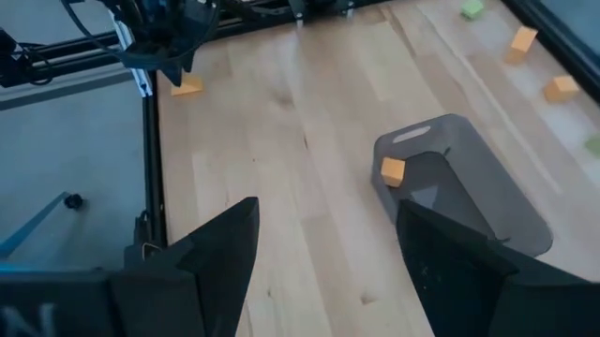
If I draw an arrow from the gripper to the small tan block at (392,165), does it point right or left?
Answer:
right
Assuming grippers parked at each side edge of the image and the closer one picks things up, will the right gripper pick up the grey tray at (459,183)?
Answer:
yes
